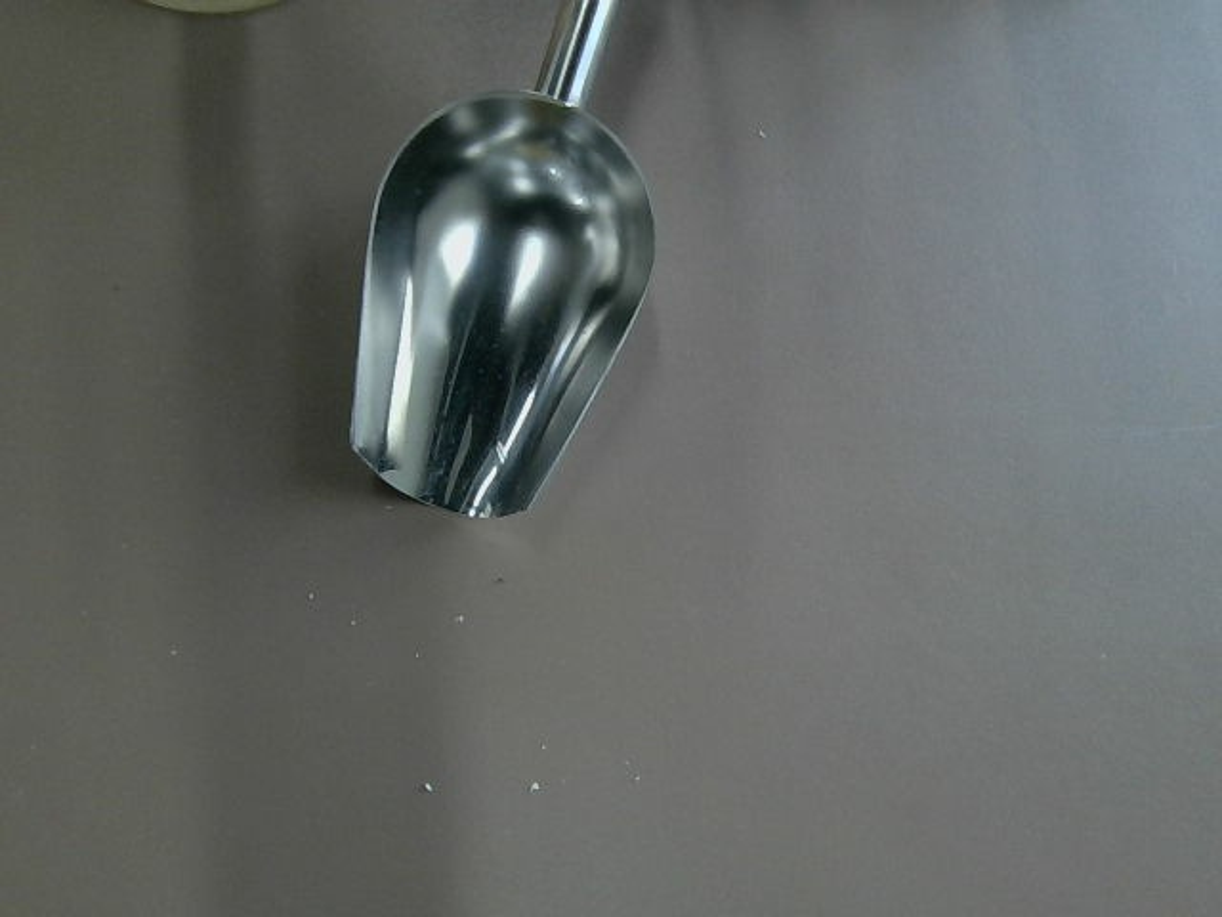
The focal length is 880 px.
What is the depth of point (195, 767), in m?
0.33
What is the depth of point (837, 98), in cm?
34.8
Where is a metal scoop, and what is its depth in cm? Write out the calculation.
Pixel: (501, 308)
Edges: (481, 516), (528, 92)
Size in the image = sqrt((528 - 481)^2 + (516 - 92)^2) = 427 px
Actual size: about 14.6 cm
Depth = focal length * actual size / size in the image = 880 * 14.6 / 427 = 30.1 cm
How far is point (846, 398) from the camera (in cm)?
34.2
